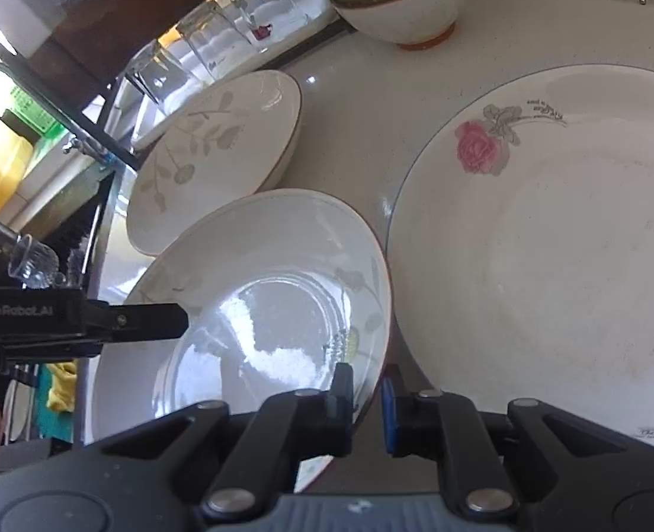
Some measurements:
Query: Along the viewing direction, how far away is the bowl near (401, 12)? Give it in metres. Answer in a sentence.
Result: The estimated depth of the bowl near (401, 12) from the camera is 0.263m.
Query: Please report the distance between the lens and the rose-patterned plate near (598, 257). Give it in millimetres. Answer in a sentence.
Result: The rose-patterned plate near (598, 257) lies at roughly 177mm from the camera.
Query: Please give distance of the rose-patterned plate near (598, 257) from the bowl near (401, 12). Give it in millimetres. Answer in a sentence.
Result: The estimated distance from the bowl near (401, 12) to the rose-patterned plate near (598, 257) is 208mm.
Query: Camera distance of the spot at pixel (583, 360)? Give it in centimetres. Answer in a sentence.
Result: The spot at pixel (583, 360) appears at a camera distance of 16.2cm.
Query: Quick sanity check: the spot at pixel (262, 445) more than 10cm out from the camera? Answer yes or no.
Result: No
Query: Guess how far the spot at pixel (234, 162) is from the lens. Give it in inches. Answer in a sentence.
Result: The spot at pixel (234, 162) sits 14.3in from the camera.
